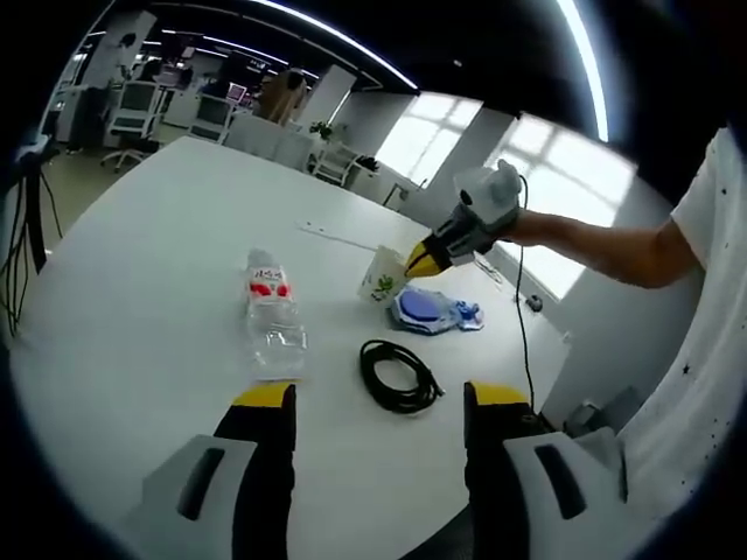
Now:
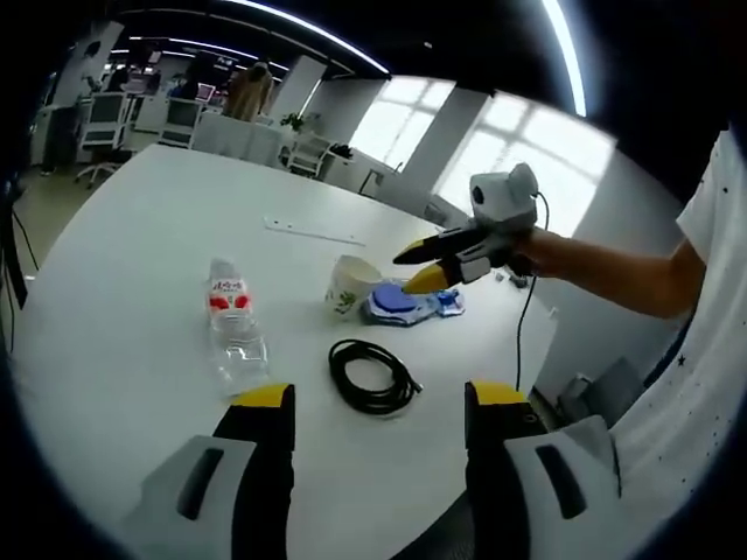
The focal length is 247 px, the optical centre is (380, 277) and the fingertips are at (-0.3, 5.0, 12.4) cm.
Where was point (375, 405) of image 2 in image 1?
[400, 404]
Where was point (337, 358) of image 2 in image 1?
[367, 357]
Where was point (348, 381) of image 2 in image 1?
[377, 379]
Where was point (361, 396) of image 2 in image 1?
[388, 394]
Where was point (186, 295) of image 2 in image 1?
[219, 285]
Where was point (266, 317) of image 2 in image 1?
[303, 311]
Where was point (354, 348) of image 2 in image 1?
[382, 348]
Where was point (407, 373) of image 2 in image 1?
[432, 377]
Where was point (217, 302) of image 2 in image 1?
[259, 289]
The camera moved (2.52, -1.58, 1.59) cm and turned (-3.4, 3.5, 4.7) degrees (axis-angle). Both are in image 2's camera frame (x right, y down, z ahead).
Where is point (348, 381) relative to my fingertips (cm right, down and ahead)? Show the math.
In image 1: (377, 379)
Lens distortion: too large to triangulate
Estimated depth: about 26.8 cm
Right of the camera: about -3.7 cm
Down from the camera: about 12.2 cm
From the fingertips = (right, down, depth) - fingertips = (-3.7, 12.2, 26.8) - (-0.3, 5.0, 12.4) = (-3.4, 7.2, 14.4) cm
Is that point where the fingertips would close? no
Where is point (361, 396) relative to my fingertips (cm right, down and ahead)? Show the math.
In image 1: (388, 394)
Lens distortion: too large to triangulate
Estimated depth: about 25.7 cm
Right of the camera: about -2.2 cm
Down from the camera: about 13.5 cm
From the fingertips = (right, down, depth) - fingertips = (-2.2, 13.5, 25.7) - (-0.3, 5.0, 12.4) = (-1.9, 8.5, 13.3) cm
Is that point where the fingertips would close? no
